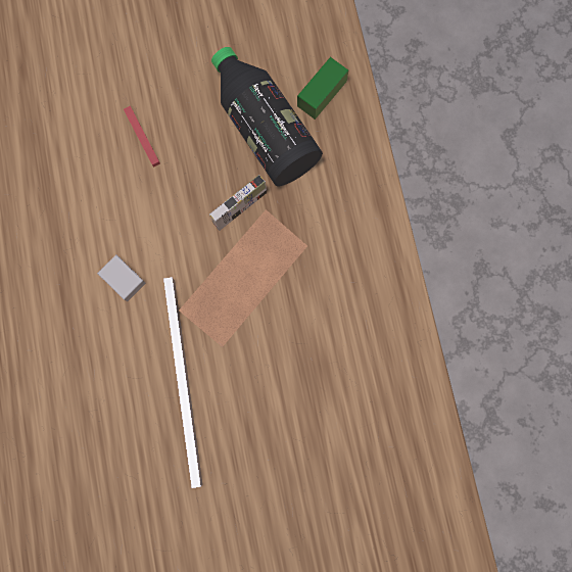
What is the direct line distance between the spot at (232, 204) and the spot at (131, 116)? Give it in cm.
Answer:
18.6
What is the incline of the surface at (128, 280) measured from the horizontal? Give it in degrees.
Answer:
0
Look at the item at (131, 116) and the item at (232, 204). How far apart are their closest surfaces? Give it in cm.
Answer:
10.3
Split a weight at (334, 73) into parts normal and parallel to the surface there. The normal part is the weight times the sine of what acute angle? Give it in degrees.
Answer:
90
